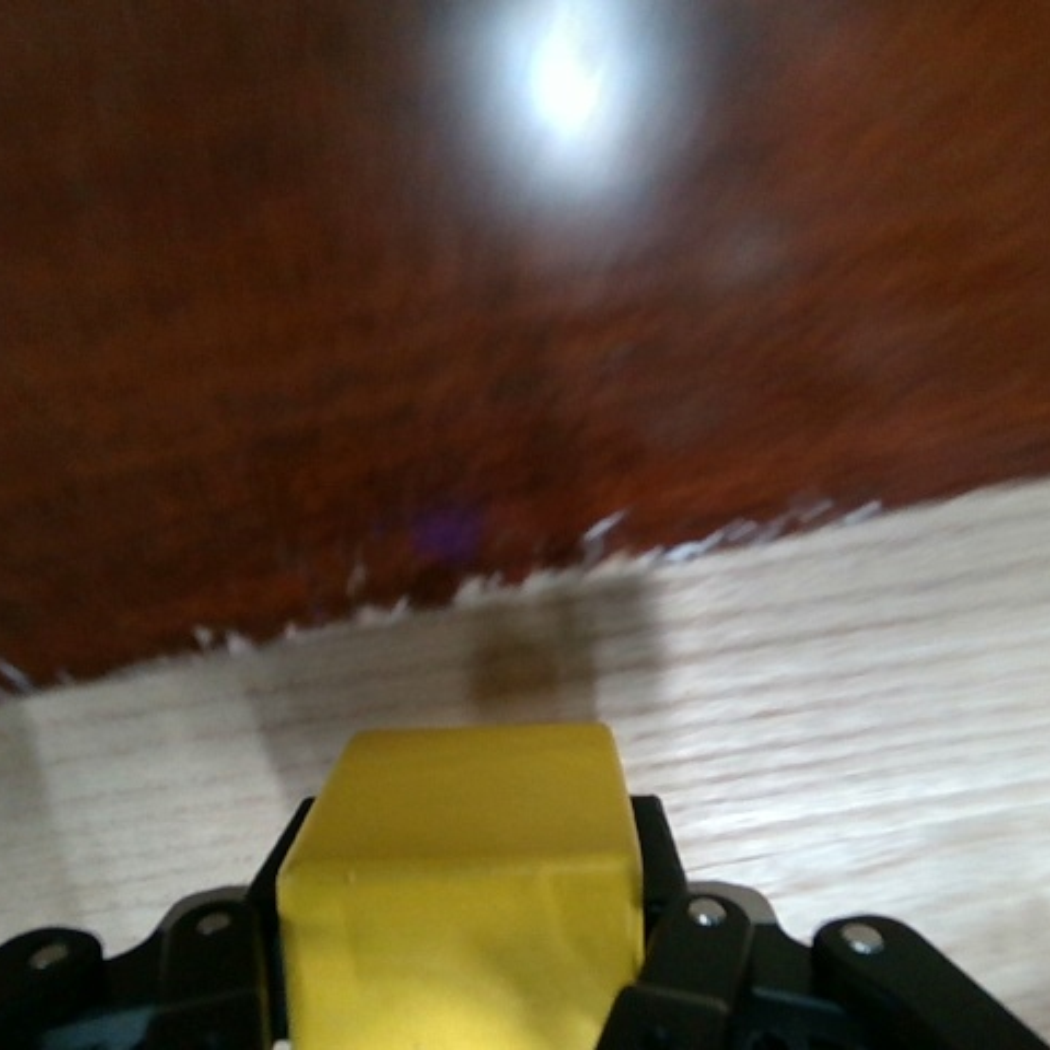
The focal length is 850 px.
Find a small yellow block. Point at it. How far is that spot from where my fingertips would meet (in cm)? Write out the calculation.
Where the fingertips would meet: pixel (481, 836), depth ≈ 16.4 cm
Small yellow block: pixel (460, 880), depth ≈ 11.3 cm
Ahead = object depth - fingertip depth = 11.3 - 16.4 = -5.1 cm
Right of the fingertips ≈ 0.1 cm
Down from the fingertips ≈ -1.3 cm
Distance = √(ahead² + right² + down²) = √((-5.1)² + 0.1² + (-1.3)²) = 5.3 cm
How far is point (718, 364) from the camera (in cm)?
8.2
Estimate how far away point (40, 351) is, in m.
0.081
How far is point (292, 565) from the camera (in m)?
0.083
